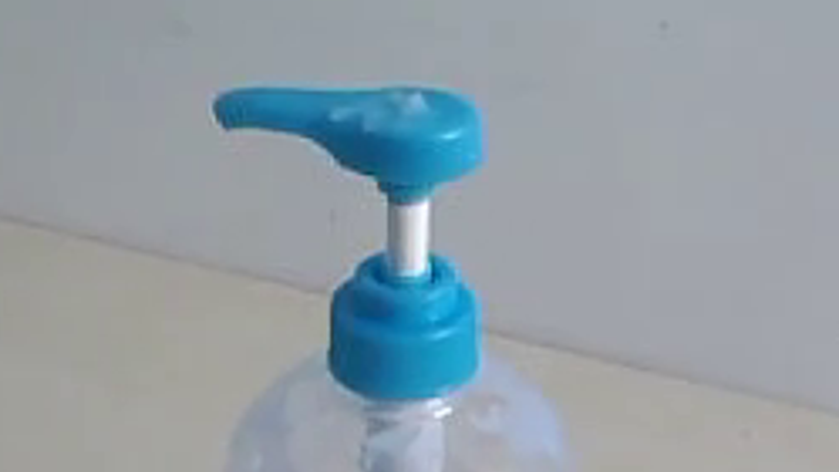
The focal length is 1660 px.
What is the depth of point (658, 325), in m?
0.698
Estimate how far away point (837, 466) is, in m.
0.649
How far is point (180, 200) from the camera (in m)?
0.779
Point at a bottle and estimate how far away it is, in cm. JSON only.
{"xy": [409, 450], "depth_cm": 35.8}
